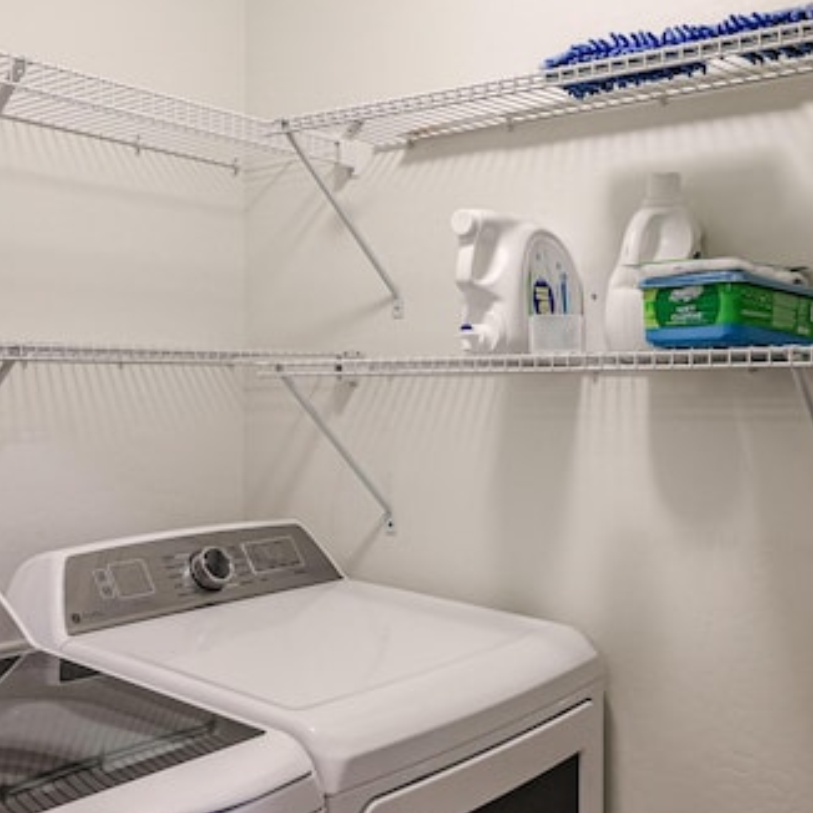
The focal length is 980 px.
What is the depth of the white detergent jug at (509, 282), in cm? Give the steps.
Opposite edges: (496, 211), (496, 354)
True size ≈ 23.7 cm
Size in pixels = 354 - 211 = 143 px
Depth = focal length × true size / size in pixels = 980 × 23.7 / 143 = 162.4 cm
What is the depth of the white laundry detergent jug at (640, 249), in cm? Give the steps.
Opposite edges: (681, 178), (607, 346)
True size ≈ 30.0 cm
Size in pixels = √((681 - 607)² + (346 - 178)²) = 184 px
Depth = focal length × true size / size in pixels = 980 × 30.0 / 184 = 159.8 cm
